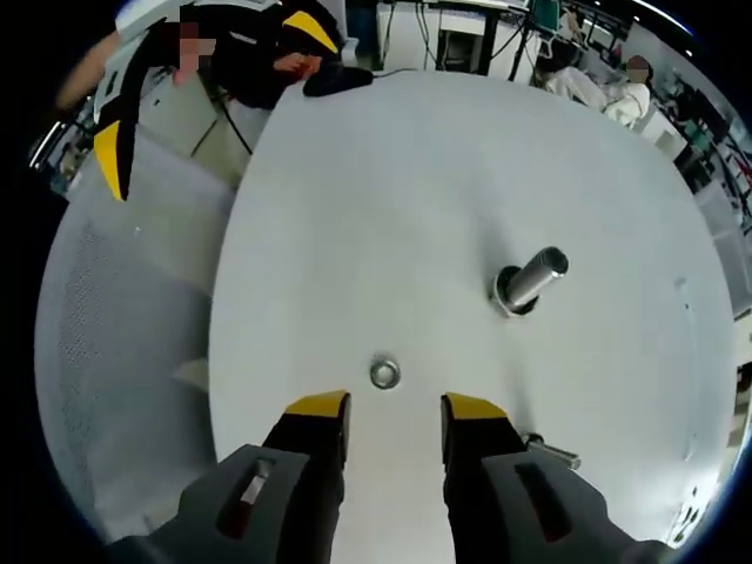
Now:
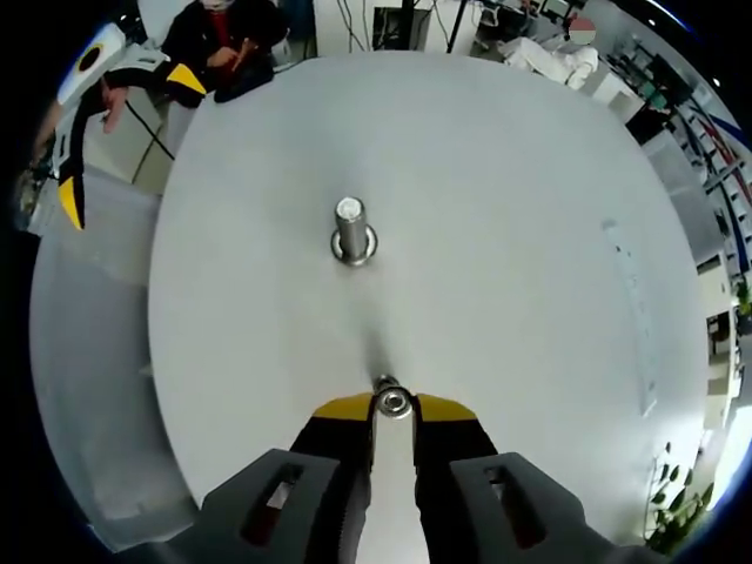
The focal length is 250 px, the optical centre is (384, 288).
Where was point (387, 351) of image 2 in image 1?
[530, 408]
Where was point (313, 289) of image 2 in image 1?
[463, 338]
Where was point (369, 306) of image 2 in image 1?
[520, 360]
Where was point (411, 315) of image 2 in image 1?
[554, 371]
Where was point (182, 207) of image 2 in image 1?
[271, 204]
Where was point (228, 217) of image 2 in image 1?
[344, 230]
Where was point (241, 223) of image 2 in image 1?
[364, 241]
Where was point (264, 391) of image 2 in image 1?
[388, 452]
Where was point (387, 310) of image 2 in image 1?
[535, 366]
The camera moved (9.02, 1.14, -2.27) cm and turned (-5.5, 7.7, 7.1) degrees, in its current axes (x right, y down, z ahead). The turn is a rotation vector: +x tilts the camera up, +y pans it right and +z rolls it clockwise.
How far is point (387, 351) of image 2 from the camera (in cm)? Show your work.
Same point in image 1: (530, 408)
Lens distortion: too large to triangulate
Depth by eye ≈ 18.3 cm
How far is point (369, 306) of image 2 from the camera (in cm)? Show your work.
Same point in image 1: (520, 360)
Lens distortion: too large to triangulate
Depth by eye ≈ 19.1 cm
